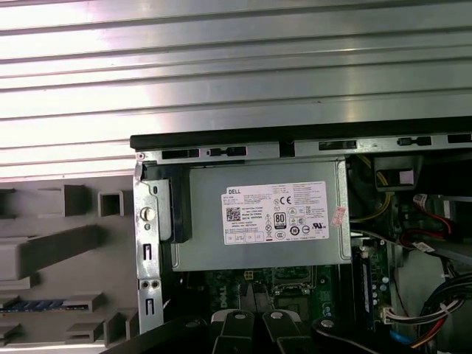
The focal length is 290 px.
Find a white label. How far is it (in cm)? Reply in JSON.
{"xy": [289, 212], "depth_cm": 21.5}
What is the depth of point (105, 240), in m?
0.373
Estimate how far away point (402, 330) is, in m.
0.333
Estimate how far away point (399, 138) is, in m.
0.204
